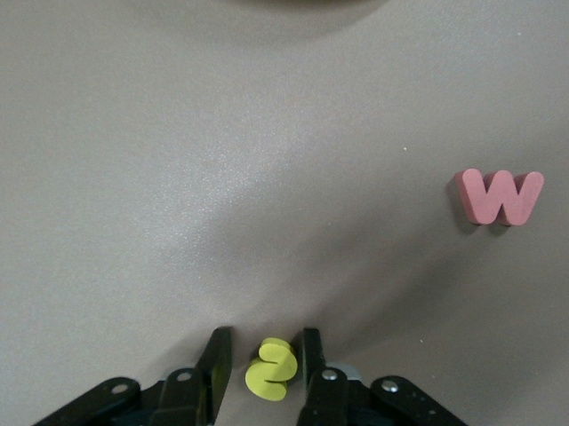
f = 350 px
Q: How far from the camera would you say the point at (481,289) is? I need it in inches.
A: 6.2
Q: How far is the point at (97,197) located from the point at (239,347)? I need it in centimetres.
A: 9.5
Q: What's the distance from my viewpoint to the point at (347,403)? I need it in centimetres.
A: 9.8
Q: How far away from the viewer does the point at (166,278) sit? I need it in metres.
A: 0.157
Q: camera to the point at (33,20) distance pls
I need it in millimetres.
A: 154
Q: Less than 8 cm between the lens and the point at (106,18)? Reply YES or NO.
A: NO
